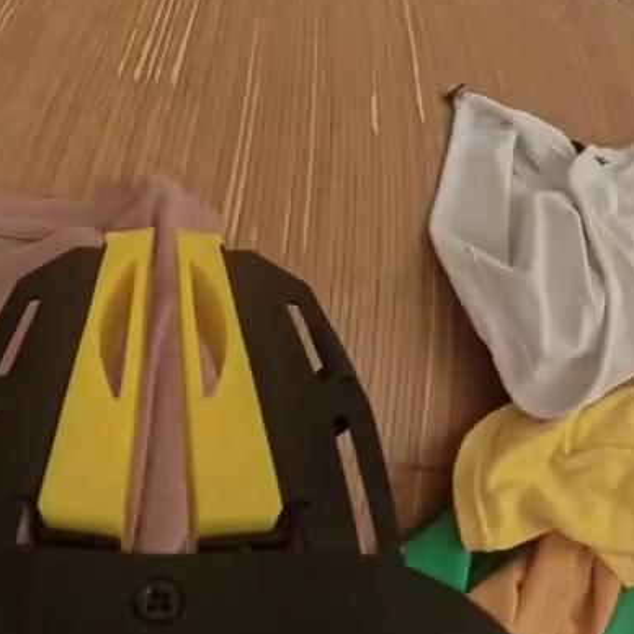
i need the depth for the spot at (497,239)
(in cm) Digits only. 28.5
Is it the spot at (466,309) or the spot at (38,414) that's closer to the camera? spot at (38,414)
Compared with the spot at (7,223), is the spot at (285,38) closer to the camera? (yes/no) no
How far from the camera would you say the spot at (543,392) is, in cm? Digits only. 26.2
At what distance from the camera does the spot at (229,133) appear, in cm? Digits only. 26.0
Between the spot at (497,239) and the spot at (285,38), how far is it, in cm? Digits only. 20.1
